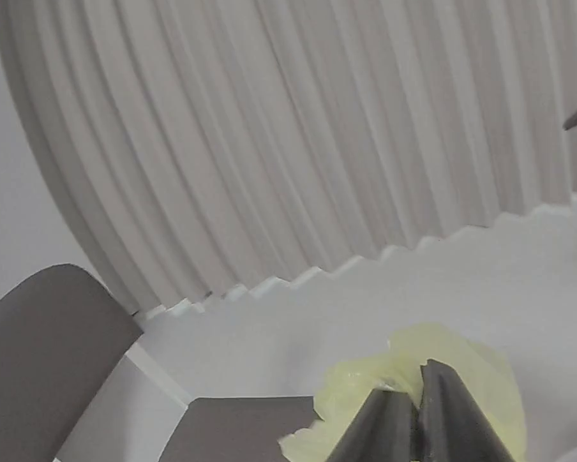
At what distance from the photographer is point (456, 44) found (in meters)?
1.018

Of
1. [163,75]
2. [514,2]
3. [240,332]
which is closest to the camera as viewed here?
[514,2]

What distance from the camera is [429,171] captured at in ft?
4.200

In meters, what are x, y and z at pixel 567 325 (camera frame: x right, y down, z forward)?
(0.821, 0.330, 0.761)

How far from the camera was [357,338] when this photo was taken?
1.229 metres

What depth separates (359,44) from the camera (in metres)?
1.149

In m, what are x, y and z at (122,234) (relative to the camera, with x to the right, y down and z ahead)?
(-0.918, 0.033, 1.843)

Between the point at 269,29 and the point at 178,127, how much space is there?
0.597 metres

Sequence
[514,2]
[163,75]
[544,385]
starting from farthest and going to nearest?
[163,75], [514,2], [544,385]

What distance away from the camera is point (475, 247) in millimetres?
1299

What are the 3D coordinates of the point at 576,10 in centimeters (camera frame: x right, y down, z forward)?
(100.8, -83.8, 73.7)

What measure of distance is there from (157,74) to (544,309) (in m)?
1.810

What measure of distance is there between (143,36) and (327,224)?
3.951 ft

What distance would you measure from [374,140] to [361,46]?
1.266 feet

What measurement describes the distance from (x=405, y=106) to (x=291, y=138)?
50.3 centimetres

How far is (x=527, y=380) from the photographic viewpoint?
72.1 cm

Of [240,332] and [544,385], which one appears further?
[240,332]

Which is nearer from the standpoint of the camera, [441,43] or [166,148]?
[441,43]

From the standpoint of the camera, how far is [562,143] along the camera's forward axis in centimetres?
102.3

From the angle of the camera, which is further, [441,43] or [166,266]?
[166,266]

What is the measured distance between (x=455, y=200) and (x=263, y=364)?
109.1 centimetres

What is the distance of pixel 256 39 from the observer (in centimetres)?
125.9

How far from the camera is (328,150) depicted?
53.53 inches
